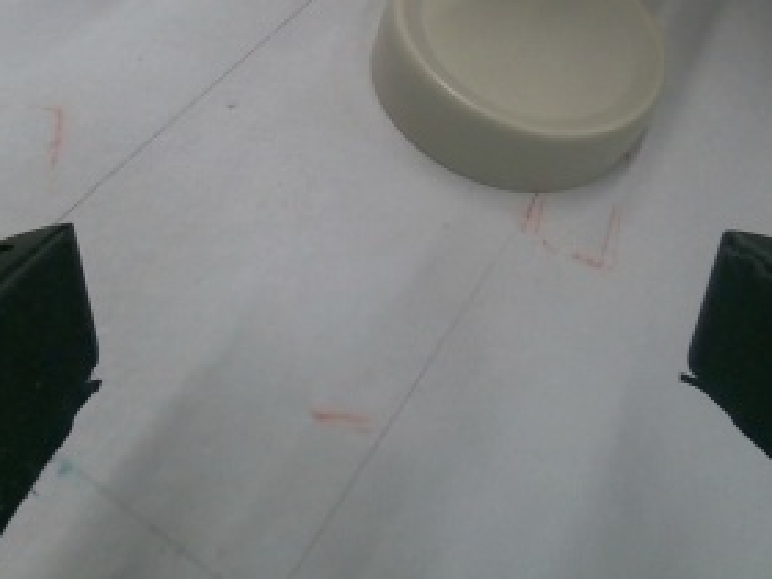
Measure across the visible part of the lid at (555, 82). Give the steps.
Actual size ≈ 8.1 cm
Endpoints: (373, 82), (660, 82)
Apparent size = 660 − 373 = 287 px
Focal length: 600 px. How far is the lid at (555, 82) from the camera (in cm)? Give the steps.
Depth = focal length × actual size / apparent size = 600 × 8.1 / 287 = 16.9 cm
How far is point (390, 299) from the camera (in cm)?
14.8
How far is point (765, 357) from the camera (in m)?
0.074
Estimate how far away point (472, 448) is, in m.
0.136
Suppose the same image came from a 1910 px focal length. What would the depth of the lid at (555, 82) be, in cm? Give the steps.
Depth = focal length × actual size / apparent size = 1910 × 8.1 / 287 = 53.9 cm
